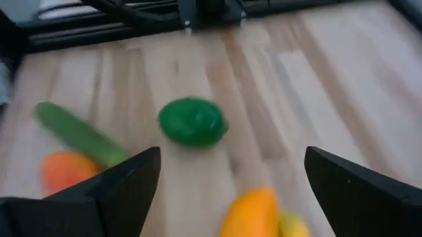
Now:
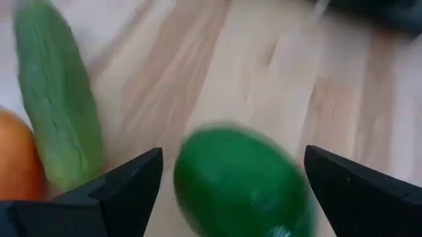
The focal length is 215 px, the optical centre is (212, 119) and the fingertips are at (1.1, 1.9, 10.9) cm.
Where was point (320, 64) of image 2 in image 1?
[204, 58]
